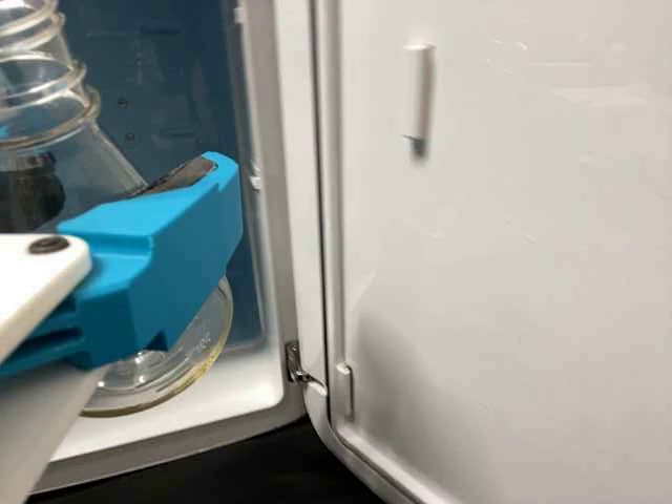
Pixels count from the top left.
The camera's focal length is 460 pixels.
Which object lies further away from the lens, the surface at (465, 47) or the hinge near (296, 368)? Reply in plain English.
I'd go with the hinge near (296, 368).
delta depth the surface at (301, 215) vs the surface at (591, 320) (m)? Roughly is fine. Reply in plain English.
Looks like 0.10 m.
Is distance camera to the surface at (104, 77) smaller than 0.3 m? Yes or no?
No
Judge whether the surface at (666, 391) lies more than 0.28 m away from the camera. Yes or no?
No
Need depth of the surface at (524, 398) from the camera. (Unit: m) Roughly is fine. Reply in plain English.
The camera is 0.19 m from the surface at (524, 398).
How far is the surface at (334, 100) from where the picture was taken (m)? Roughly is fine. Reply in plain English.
Looks like 0.21 m.
